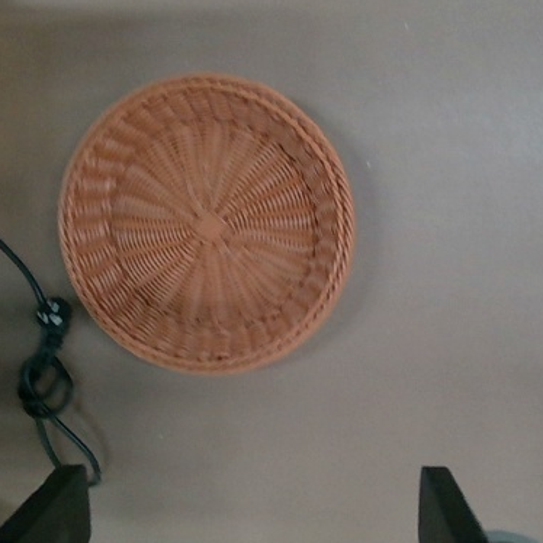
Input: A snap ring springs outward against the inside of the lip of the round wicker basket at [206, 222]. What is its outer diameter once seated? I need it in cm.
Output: 27
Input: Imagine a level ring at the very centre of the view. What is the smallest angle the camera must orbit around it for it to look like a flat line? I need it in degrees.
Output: 81
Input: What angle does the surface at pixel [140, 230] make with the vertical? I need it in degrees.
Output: 89
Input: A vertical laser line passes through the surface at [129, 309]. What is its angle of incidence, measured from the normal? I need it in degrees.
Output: 55
